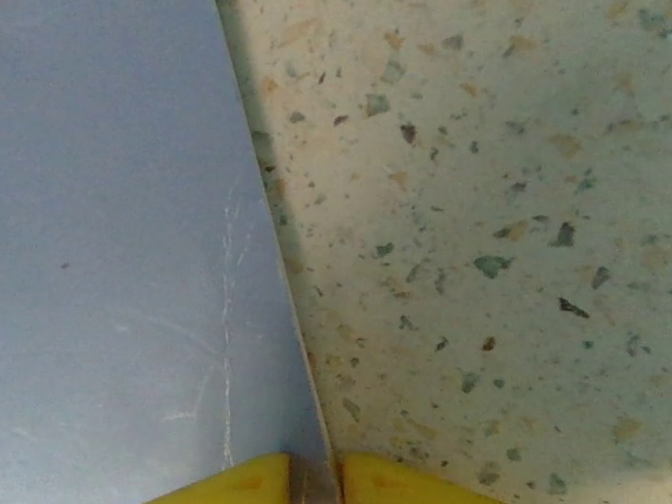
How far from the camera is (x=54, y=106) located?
8.3 centimetres

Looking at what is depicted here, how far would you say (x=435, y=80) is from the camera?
0.070 meters

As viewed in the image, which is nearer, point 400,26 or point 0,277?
point 400,26

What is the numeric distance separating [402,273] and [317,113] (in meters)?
0.025

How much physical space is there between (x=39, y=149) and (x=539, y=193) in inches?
2.97

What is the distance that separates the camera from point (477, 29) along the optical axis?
0.220 feet

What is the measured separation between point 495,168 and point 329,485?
0.057 metres

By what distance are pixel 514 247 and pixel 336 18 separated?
0.038 m

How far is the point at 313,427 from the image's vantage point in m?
0.087

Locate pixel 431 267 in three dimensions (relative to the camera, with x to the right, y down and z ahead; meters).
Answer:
(0.013, 0.002, 0.077)

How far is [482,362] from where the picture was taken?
7.8 centimetres

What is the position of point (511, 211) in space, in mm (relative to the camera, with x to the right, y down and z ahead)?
(23, -5, 72)

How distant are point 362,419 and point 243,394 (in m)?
0.020

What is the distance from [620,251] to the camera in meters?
0.069

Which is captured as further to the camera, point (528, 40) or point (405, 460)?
point (405, 460)

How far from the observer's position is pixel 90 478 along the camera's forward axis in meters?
0.096

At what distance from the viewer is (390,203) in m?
0.076

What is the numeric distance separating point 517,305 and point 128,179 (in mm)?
60

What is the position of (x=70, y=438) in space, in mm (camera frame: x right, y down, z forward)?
(-49, 34, 95)

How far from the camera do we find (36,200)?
0.285ft

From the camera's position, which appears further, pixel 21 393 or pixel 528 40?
pixel 21 393
